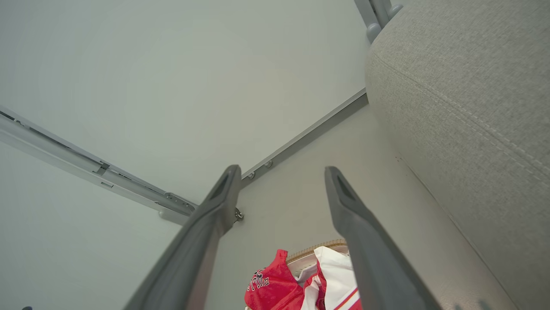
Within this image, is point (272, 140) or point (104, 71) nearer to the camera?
point (104, 71)

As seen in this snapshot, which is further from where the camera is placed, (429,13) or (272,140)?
(272,140)

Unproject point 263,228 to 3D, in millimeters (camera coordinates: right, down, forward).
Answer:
(-38, 251, 702)

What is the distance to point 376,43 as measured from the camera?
0.323 metres

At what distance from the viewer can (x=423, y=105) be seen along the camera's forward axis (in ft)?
0.742

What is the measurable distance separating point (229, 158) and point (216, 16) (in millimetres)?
446

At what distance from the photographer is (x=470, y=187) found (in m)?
0.186

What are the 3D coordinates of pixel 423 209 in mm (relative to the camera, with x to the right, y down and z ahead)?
(303, 113, 424)

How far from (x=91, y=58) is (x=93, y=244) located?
488 millimetres

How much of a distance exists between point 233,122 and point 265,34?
0.274 metres

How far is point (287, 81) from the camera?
61.3cm

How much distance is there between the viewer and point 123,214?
65.3 cm

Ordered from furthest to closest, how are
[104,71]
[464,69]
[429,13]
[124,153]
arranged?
[124,153]
[104,71]
[429,13]
[464,69]

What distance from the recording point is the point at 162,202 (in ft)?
2.628

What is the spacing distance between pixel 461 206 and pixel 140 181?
36.05 inches

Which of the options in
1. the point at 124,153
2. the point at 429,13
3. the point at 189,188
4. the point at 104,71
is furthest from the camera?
the point at 189,188

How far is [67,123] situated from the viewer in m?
0.605

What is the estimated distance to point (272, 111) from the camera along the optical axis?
2.208 feet

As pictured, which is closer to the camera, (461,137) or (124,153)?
(461,137)

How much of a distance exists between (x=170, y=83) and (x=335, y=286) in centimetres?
60.9

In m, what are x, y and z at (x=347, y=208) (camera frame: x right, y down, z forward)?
(0.029, 0.021, 0.083)

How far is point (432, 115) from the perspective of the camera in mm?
215

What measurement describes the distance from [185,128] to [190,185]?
0.273m
